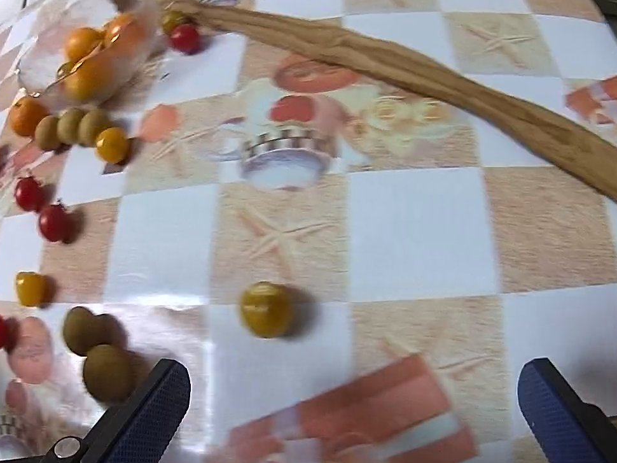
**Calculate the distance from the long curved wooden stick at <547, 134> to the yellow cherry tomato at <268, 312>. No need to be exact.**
157 millimeters

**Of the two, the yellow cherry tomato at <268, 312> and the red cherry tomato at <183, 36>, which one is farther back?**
the red cherry tomato

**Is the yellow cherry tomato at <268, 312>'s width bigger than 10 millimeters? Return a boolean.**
true

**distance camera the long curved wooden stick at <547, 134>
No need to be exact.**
173 millimeters

